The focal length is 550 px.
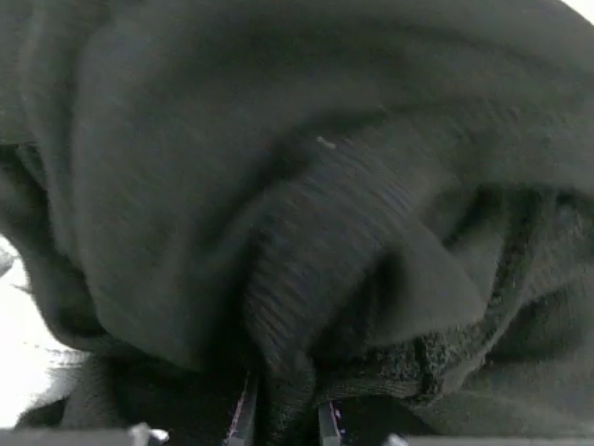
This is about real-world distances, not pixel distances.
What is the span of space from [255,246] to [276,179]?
0.038 feet

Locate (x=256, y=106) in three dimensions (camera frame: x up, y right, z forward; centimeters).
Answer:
(1.9, -0.7, 9.1)

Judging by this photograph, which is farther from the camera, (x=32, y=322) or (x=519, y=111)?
(x=32, y=322)

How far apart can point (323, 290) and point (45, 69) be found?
0.067 metres

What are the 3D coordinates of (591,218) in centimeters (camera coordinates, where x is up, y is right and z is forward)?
(0.1, 6.1, 11.3)

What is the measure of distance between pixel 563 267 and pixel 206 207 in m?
0.078

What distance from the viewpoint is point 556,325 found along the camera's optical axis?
0.411 ft

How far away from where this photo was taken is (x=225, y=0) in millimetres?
91

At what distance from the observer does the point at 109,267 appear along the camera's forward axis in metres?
0.098

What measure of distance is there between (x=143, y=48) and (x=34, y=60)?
29mm

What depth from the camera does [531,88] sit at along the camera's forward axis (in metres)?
0.103

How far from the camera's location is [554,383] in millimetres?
130

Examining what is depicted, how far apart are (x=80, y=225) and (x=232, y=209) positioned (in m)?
0.031

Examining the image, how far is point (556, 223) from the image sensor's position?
0.112m

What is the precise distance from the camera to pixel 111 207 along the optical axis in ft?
0.312

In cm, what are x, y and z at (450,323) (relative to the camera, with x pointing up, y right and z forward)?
(-1.8, 2.7, 9.7)

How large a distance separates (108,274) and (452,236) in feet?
0.208

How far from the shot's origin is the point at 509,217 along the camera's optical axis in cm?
10.8

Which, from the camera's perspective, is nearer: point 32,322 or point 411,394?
point 411,394

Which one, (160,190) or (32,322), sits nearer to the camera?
(160,190)

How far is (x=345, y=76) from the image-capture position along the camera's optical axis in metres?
0.094
